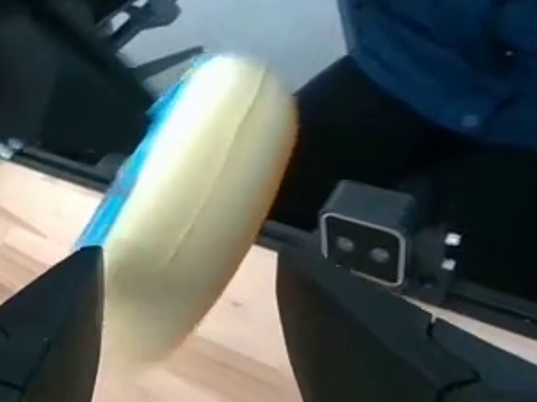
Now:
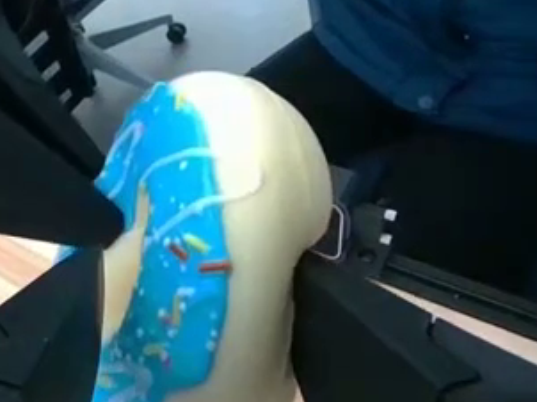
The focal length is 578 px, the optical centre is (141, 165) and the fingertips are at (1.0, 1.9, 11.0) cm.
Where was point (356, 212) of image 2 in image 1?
[417, 237]
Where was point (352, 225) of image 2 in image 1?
[413, 250]
